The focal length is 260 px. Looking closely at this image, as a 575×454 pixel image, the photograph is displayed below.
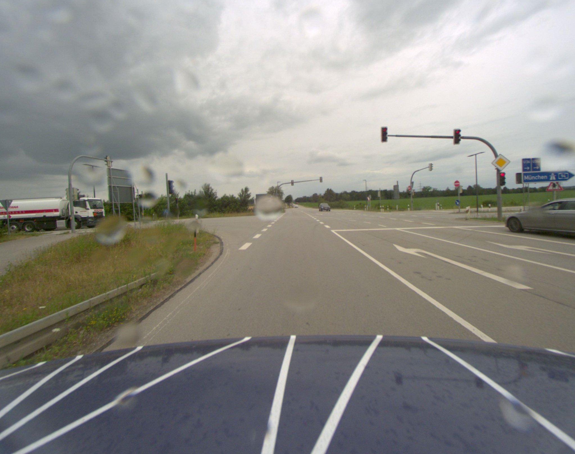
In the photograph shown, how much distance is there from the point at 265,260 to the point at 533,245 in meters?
9.13

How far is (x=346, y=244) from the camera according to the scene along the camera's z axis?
10.0 metres

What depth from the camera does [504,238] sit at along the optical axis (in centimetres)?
1039

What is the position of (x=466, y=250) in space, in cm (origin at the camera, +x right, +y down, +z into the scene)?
(572, 75, 810)

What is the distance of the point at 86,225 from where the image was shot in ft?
80.7

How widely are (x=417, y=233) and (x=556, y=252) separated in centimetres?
555

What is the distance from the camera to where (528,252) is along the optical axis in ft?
24.6

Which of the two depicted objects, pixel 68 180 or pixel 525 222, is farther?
pixel 68 180

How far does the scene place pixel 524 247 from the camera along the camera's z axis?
823 cm

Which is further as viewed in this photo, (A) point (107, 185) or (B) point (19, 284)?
(A) point (107, 185)

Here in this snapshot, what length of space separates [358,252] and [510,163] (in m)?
15.7

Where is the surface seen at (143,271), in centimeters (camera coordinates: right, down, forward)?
(-381, 116, 700)

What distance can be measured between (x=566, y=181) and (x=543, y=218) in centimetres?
1116

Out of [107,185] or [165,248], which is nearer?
[165,248]

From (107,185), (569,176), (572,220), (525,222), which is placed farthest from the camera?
(569,176)

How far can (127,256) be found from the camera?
333 inches

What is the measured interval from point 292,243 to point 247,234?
167 inches

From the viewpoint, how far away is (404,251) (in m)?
8.33

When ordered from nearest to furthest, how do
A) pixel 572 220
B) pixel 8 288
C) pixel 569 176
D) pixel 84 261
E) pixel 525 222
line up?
pixel 8 288
pixel 84 261
pixel 572 220
pixel 525 222
pixel 569 176

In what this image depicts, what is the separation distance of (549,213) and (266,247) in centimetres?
1137

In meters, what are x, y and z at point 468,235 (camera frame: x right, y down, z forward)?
(8.21, 0.37, 11.45)

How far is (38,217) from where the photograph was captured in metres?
24.2

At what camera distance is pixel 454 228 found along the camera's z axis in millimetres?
14104
